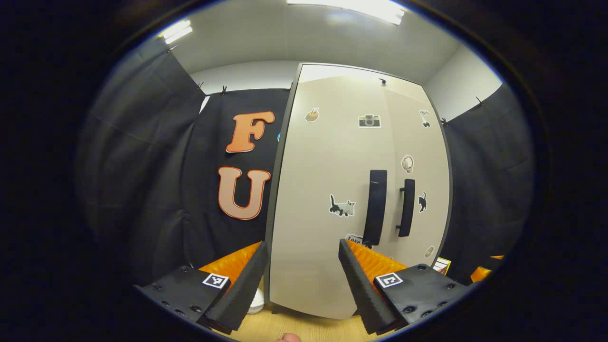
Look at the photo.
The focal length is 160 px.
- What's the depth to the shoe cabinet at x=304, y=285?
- 274 millimetres
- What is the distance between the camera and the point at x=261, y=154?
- 866 millimetres
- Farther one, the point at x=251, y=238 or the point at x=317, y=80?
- The point at x=251, y=238
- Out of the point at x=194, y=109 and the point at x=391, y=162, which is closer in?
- The point at x=391, y=162
